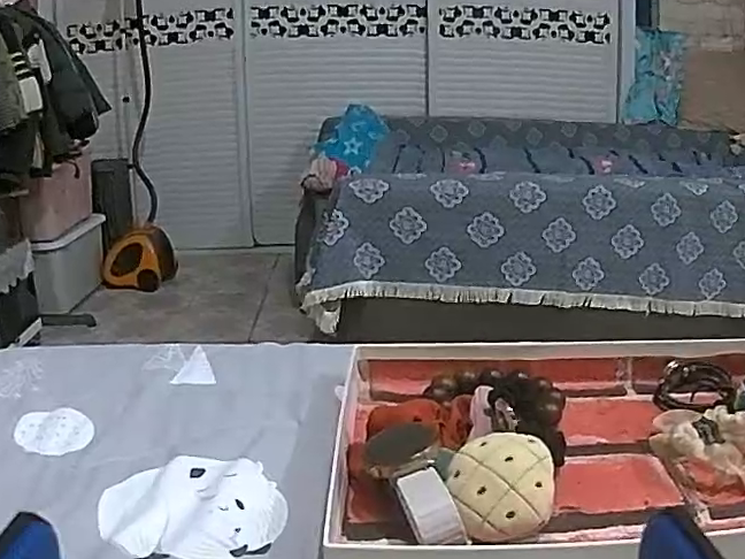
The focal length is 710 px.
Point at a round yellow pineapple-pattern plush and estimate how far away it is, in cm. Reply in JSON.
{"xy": [500, 482], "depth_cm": 33.8}
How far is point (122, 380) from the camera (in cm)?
53.6
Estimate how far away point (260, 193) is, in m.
3.648
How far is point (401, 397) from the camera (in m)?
0.518
